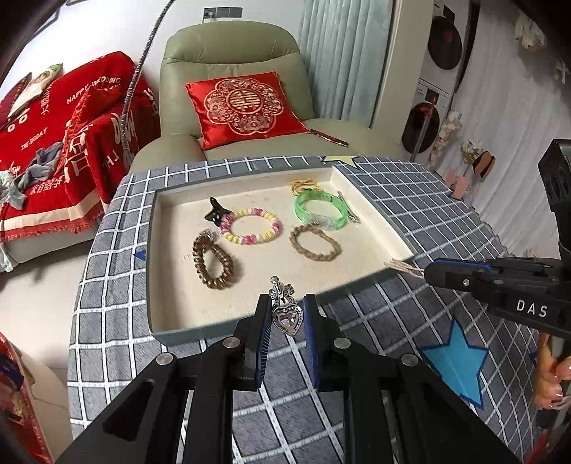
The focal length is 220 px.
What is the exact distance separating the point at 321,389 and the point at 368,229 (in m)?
0.267

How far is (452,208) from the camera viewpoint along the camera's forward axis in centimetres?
39.2

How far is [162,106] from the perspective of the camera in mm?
736

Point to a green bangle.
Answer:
(319, 209)

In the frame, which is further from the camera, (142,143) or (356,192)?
(142,143)

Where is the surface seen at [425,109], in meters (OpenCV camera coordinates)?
(0.921, -0.898, 1.054)

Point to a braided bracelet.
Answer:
(314, 243)

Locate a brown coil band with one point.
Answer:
(212, 262)

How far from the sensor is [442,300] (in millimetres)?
228

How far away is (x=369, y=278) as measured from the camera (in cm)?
21.1

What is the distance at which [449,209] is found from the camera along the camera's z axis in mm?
386

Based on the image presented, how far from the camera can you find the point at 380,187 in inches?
15.56

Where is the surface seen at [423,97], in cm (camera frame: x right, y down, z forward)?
(102.0, -110.4, 115.6)

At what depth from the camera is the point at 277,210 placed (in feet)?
0.993

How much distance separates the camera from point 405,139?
1385 mm

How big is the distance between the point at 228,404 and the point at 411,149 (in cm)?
177.7

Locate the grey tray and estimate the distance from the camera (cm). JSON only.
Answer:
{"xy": [157, 332], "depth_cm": 14.2}

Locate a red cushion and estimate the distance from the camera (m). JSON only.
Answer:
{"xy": [243, 107], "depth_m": 0.698}

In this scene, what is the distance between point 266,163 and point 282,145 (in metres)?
0.337

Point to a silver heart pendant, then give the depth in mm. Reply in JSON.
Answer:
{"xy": [287, 316], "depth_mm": 124}

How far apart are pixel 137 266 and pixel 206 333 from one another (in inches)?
5.21

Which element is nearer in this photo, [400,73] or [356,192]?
[356,192]

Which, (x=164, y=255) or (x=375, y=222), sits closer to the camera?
(x=164, y=255)
